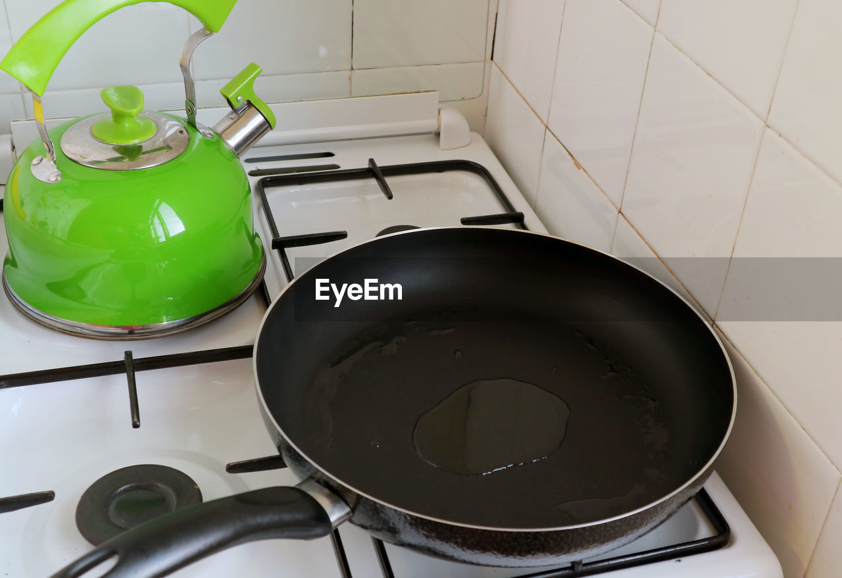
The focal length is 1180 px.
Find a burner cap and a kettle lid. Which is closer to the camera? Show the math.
Burner cap: at (131, 500), depth ≈ 74.1 cm
Kettle lid: at (125, 135), depth ≈ 82.5 cm
Comparison: 74.1 < 82.5
Closer to the camera: burner cap
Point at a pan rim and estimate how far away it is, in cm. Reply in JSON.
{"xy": [468, 525], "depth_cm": 65.3}
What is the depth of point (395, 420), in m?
0.784
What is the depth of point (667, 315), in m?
0.824
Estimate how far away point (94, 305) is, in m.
0.824
